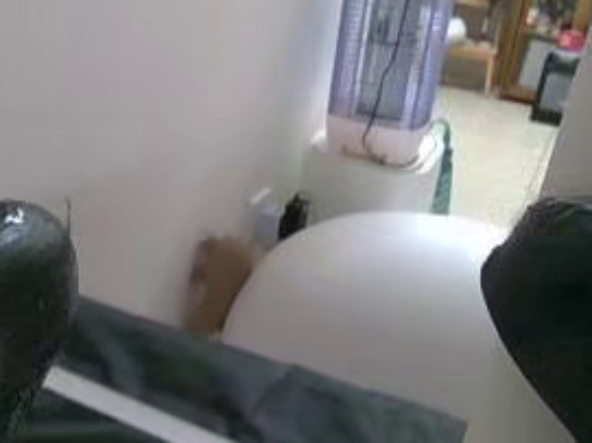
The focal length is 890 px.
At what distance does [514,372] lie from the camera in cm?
10.3

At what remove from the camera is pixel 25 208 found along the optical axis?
94 mm

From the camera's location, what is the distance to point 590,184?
0.101 metres

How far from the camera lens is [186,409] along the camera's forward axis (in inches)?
24.09

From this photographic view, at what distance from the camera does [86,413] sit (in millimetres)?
586

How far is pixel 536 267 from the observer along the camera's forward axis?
0.298 ft

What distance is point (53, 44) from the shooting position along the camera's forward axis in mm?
772

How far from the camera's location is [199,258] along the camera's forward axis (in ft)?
3.745
